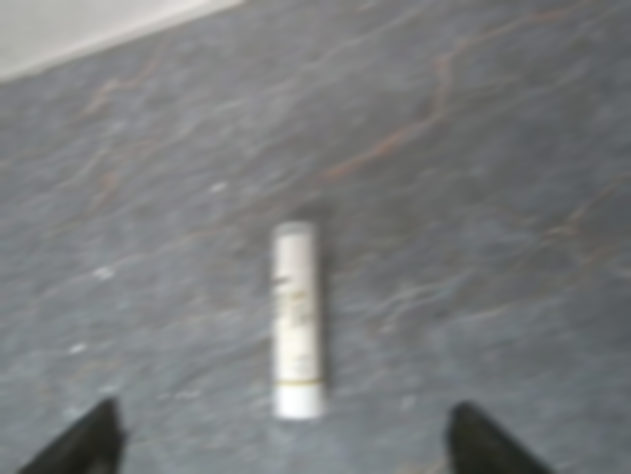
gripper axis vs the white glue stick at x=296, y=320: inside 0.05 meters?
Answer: yes
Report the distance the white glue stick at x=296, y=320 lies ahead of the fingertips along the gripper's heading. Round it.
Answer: 0.08 meters
